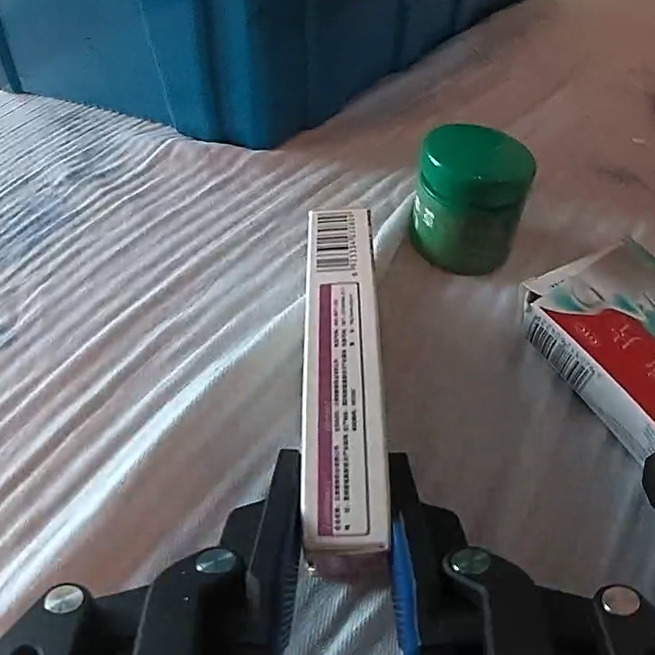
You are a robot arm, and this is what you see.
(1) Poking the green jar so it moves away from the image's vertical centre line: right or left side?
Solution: left
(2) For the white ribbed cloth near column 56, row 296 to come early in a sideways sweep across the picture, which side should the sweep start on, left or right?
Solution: left
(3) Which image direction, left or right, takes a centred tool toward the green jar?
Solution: right
